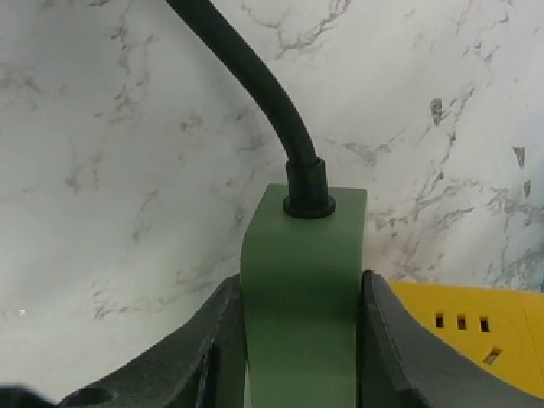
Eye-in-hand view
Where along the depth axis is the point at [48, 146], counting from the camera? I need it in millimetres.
144mm
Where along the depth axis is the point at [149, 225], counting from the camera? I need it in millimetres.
164mm
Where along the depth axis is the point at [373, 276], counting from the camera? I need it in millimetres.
143mm
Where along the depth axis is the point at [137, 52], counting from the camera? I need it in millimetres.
148mm
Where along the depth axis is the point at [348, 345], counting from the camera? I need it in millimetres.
137mm
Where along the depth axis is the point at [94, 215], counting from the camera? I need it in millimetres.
155mm
